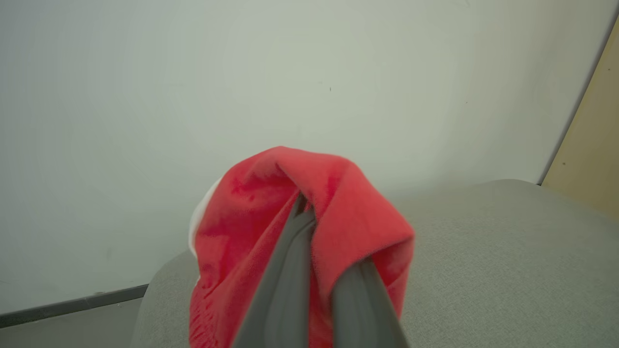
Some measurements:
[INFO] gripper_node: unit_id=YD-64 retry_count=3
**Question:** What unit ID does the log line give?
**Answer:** The log line gives the unit ID as YD-64.

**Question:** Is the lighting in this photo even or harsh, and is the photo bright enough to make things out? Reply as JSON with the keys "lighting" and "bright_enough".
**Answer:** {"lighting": "even", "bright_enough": true}

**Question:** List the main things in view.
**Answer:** Cloth, gripper fingers, grey rounded surface, wall, tan panel, dark baseboard

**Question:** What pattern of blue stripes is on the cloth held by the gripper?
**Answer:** No blue stripes; it's plain red.

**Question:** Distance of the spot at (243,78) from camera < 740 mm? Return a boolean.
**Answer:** True

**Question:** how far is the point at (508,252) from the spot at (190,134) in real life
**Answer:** 727 mm

